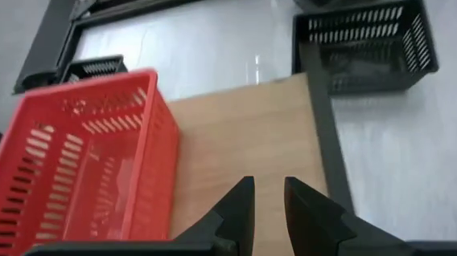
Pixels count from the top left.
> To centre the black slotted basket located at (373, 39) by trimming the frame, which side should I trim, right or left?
left
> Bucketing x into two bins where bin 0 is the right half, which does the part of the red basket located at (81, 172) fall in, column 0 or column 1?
column 1
